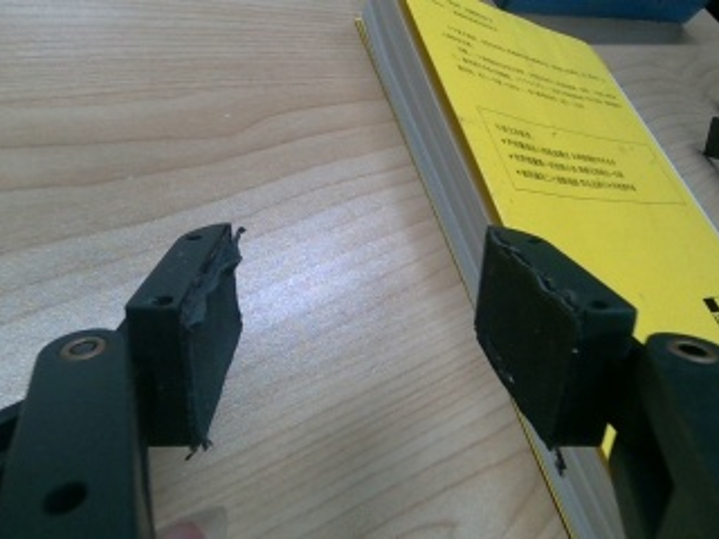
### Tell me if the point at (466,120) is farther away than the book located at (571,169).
No.

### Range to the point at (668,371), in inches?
It's roughly 2.6 in from the lens.

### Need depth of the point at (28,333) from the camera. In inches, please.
The depth is 3.8 in.

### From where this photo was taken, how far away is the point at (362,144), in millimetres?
About 171 mm.

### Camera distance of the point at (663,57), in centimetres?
Looks like 36.2 cm.

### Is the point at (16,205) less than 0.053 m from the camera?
No.

